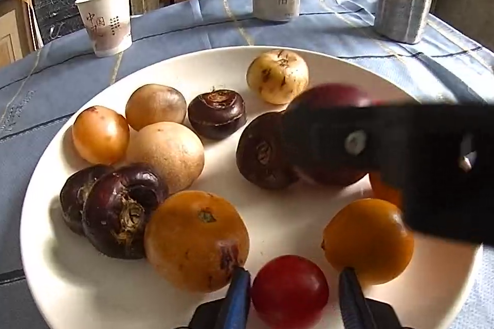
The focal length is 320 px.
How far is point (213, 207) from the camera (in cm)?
12.2
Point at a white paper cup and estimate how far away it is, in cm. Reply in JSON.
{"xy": [105, 7], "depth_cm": 26.9}
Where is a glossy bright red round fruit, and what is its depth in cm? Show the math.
Location: (291, 291)
Edges: (255, 278), (323, 307)
Size in the image = √((323 − 255)² + (307 − 278)²) = 74 px
Physical size ≈ 2.7 cm
Distance = focal length × physical size / size in the image = 320 × 2.7 / 74 = 11.7 cm
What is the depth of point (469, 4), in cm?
117.6
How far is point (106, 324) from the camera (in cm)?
10.8
